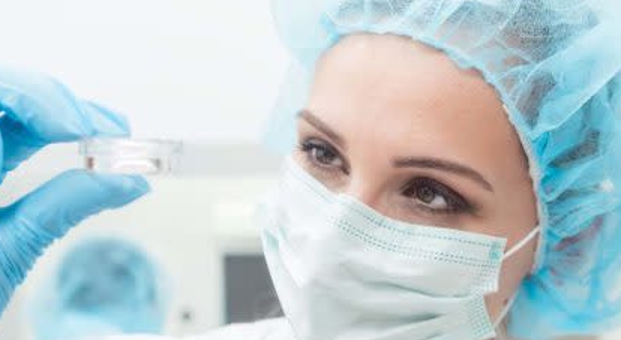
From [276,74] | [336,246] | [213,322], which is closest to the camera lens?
[336,246]

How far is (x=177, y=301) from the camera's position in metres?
3.02

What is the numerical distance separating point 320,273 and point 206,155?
26.9 inches

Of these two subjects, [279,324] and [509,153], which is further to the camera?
[279,324]

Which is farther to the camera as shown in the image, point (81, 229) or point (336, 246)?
point (81, 229)

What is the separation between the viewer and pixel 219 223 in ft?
9.52

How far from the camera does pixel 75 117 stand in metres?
1.04

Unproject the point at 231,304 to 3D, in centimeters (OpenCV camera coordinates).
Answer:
(-25, 43, 294)

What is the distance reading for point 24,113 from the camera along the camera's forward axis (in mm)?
1029

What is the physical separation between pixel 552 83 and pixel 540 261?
0.85 ft

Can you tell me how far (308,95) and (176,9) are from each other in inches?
20.5

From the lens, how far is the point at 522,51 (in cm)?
110

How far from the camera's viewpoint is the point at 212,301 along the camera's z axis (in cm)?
300

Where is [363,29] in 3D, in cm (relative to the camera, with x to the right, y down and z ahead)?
(6, -17, 111)

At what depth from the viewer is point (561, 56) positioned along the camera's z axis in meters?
1.08

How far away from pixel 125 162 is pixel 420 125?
0.33 meters

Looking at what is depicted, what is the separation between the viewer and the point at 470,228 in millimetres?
1089

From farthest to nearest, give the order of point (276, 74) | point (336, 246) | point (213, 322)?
point (213, 322) → point (276, 74) → point (336, 246)

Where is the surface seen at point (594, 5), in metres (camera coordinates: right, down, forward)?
(0.35, -0.20, 1.12)

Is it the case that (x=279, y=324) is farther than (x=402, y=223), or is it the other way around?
(x=279, y=324)

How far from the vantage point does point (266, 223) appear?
1157 mm

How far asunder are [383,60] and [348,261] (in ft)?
0.78

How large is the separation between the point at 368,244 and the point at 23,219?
0.38 m
